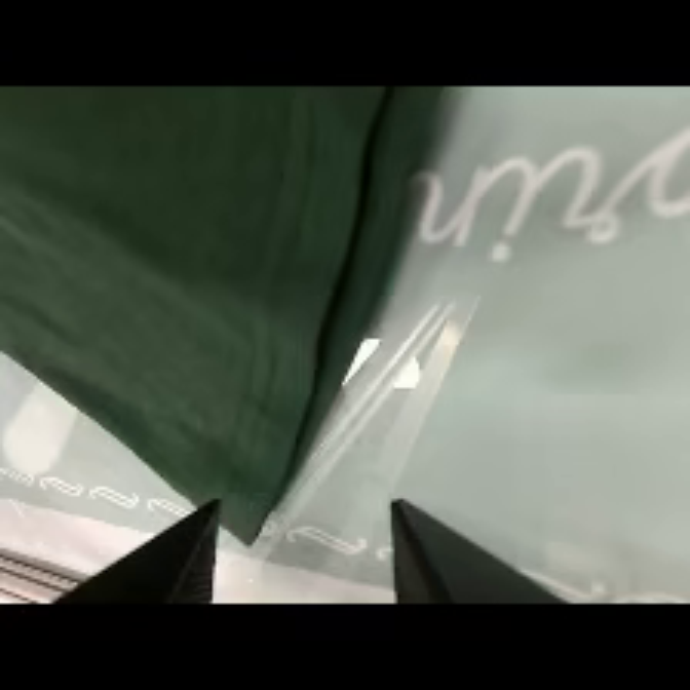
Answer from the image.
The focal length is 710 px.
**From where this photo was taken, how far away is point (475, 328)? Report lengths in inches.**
6.8

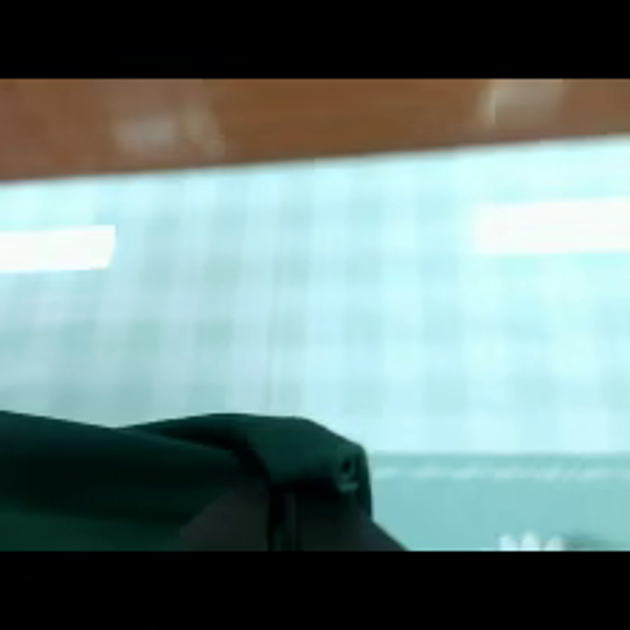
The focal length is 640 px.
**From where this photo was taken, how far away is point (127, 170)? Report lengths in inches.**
32.5

